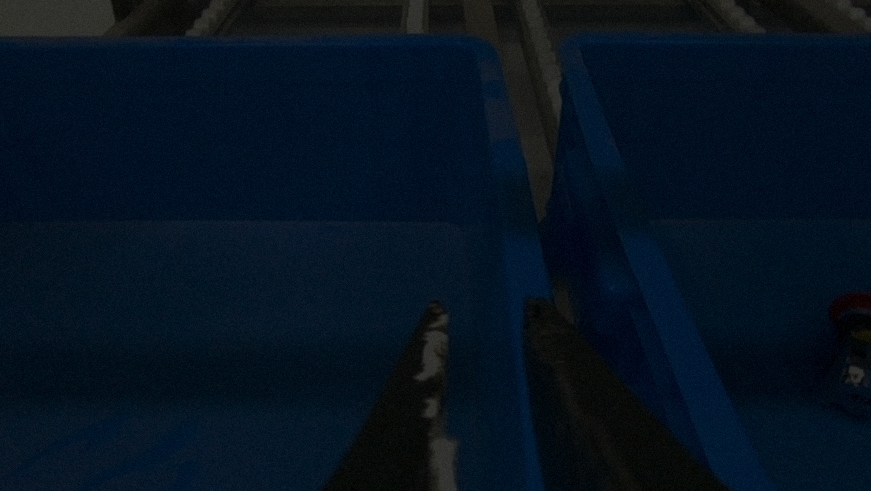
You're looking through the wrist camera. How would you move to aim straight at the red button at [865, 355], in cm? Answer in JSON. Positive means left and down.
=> {"left_cm": -24.8, "down_cm": 20.2}
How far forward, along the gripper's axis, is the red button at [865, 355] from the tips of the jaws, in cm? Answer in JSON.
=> {"estimate_cm": 18.9}
